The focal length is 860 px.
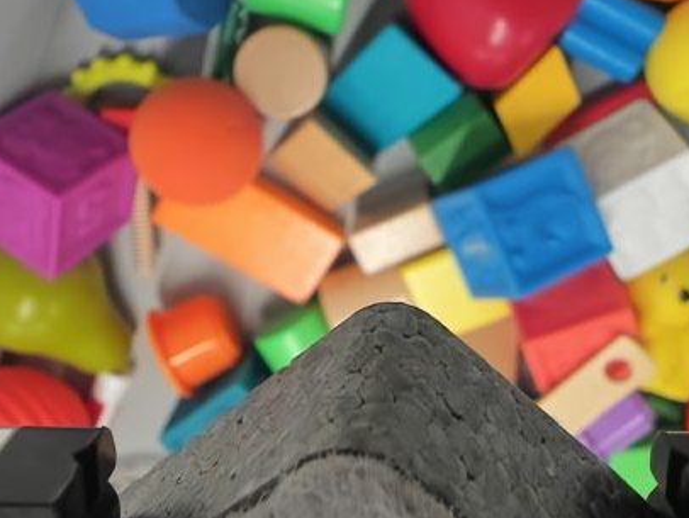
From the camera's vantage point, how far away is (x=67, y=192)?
15.45 inches

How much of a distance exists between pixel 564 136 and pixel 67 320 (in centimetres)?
26.7

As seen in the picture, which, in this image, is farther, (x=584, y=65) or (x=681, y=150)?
(x=584, y=65)

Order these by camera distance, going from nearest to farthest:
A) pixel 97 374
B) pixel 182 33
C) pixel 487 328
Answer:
pixel 182 33
pixel 487 328
pixel 97 374

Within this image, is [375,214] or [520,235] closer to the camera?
[520,235]

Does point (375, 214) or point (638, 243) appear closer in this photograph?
point (638, 243)

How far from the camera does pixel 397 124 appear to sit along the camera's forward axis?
42.4 cm

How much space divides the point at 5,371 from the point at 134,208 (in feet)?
0.361

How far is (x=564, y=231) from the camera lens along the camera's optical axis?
38.2cm

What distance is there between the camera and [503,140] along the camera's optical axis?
16.44 inches

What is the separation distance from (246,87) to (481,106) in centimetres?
11.3

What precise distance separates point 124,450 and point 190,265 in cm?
12.6

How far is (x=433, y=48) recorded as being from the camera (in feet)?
1.311

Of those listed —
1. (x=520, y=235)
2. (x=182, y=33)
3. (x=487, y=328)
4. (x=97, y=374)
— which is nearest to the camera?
(x=520, y=235)

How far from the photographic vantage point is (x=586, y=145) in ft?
1.370

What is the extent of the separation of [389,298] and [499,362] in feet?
0.253

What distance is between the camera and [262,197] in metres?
0.446

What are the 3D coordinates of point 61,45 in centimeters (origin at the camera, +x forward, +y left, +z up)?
(44.0, 14.0, 10.7)

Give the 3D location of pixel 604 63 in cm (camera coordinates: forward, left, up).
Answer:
(40.0, -12.4, 9.3)

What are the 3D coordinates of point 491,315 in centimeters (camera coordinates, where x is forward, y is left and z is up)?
(43.7, -7.5, -2.9)

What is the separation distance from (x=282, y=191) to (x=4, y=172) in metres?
0.133

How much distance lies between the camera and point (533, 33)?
36.3cm

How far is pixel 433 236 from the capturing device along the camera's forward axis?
426 mm
